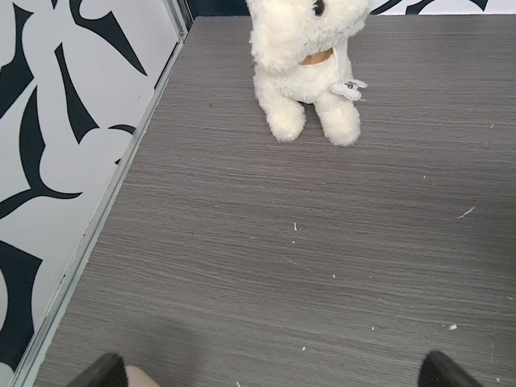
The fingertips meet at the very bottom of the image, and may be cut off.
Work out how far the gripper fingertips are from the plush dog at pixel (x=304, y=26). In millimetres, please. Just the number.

255

